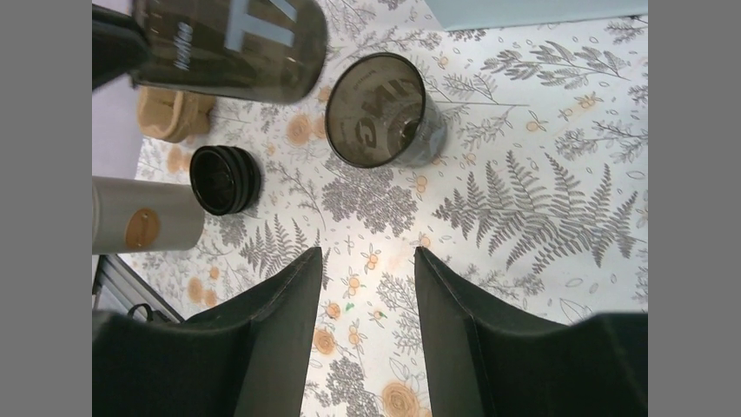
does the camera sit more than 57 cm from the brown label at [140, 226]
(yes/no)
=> no
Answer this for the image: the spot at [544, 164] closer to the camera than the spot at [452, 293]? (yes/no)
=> no
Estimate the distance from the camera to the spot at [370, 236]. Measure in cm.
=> approximately 36 cm
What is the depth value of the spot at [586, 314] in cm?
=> approximately 26 cm
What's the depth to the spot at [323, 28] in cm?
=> approximately 20 cm
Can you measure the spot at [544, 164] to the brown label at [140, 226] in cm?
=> approximately 48 cm
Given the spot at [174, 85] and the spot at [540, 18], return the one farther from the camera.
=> the spot at [540, 18]
